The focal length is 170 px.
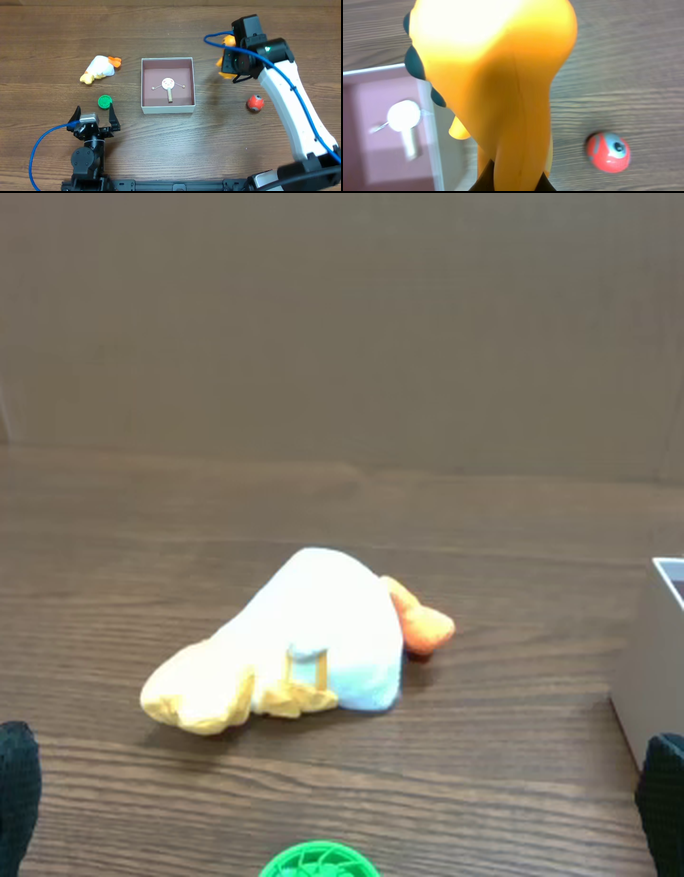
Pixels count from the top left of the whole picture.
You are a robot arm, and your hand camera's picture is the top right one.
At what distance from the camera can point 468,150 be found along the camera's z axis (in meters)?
0.31

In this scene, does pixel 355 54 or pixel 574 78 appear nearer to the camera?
pixel 574 78

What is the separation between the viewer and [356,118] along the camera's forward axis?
12.30 inches

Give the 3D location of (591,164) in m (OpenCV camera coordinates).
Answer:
(0.135, 0.119, 0.294)

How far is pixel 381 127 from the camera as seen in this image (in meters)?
0.31

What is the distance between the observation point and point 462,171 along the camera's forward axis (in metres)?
0.30

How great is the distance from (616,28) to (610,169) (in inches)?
8.74

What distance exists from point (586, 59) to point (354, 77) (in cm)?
35.3

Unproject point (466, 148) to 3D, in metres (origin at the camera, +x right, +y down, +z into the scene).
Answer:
(-0.081, 0.096, 0.307)

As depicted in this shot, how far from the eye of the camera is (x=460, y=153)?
0.29 meters

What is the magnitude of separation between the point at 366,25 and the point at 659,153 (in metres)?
0.56

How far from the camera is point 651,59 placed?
28.2cm

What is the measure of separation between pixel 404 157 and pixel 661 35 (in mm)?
493

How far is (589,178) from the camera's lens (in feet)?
0.97

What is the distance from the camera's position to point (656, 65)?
0.924ft

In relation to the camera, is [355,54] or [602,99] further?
[355,54]
